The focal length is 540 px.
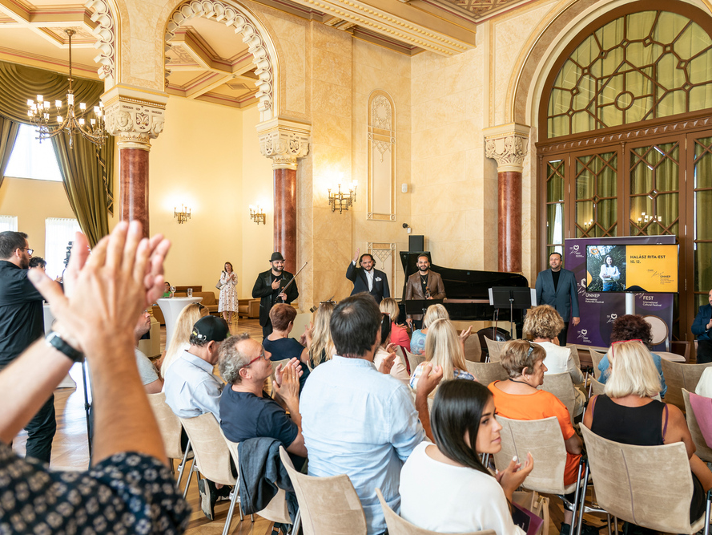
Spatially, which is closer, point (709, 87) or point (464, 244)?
point (709, 87)

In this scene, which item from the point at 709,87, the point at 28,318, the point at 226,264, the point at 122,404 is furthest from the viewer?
the point at 226,264

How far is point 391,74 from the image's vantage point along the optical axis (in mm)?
10185

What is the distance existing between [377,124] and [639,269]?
5.09m

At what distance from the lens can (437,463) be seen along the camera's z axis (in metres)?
1.63

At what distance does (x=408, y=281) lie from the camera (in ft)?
25.5

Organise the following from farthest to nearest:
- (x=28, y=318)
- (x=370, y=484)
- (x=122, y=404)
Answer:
(x=28, y=318) → (x=370, y=484) → (x=122, y=404)

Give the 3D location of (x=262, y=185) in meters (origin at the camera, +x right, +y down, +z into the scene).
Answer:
(-2.45, -2.14, 14.13)

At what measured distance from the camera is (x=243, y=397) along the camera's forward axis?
2.51 meters

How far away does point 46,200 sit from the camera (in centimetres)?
1224

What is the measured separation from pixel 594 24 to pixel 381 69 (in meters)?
3.63

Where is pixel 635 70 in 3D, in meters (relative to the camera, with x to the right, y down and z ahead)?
(4.22, -2.98, 8.13)

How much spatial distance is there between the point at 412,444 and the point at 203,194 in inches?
518

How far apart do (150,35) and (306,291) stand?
14.2 ft

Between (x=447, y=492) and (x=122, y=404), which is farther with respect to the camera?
(x=447, y=492)

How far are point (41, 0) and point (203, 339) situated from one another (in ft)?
27.7

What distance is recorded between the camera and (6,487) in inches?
21.9

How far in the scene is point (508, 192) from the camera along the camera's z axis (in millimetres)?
9185

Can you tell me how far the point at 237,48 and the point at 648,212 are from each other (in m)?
8.34

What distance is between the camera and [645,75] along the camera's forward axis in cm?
804

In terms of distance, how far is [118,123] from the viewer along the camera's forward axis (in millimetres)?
7145

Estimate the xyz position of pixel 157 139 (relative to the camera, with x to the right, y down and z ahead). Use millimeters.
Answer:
(-4844, -3106, 13175)

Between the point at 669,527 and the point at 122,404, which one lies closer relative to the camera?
the point at 122,404
